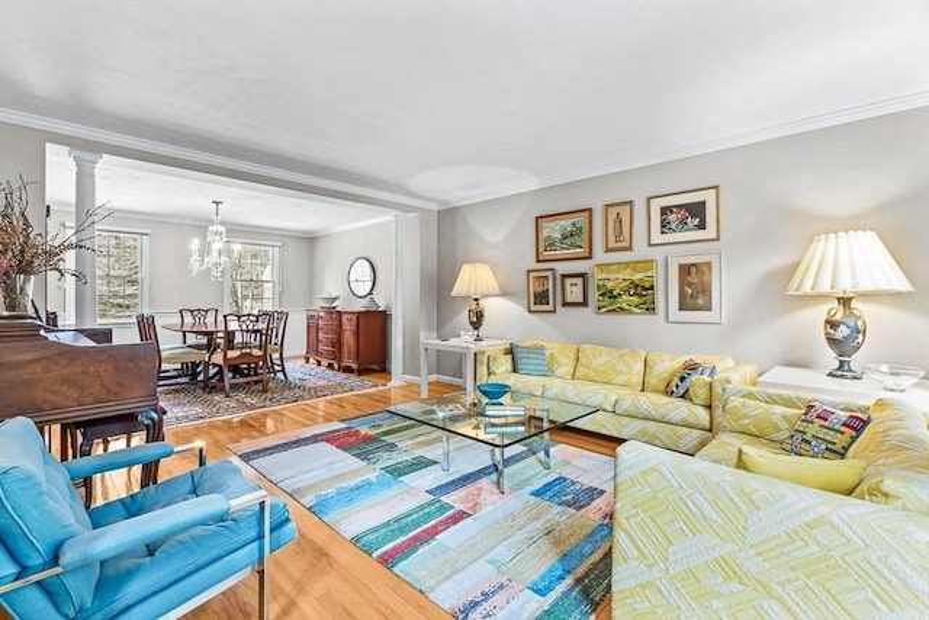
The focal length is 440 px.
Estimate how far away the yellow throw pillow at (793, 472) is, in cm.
133.6
